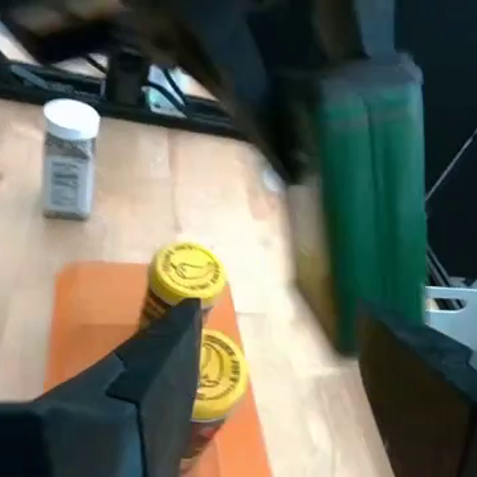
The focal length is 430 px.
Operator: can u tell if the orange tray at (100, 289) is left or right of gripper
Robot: left
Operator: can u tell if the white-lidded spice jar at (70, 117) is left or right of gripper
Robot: left
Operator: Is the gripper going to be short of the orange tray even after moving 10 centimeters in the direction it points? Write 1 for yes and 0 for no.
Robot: 1
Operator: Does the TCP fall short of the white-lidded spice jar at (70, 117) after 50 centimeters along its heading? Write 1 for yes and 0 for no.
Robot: 0
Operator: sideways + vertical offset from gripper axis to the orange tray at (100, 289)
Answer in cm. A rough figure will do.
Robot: 11 left, then 8 down
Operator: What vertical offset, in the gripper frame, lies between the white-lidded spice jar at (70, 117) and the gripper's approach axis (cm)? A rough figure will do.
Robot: 3 up
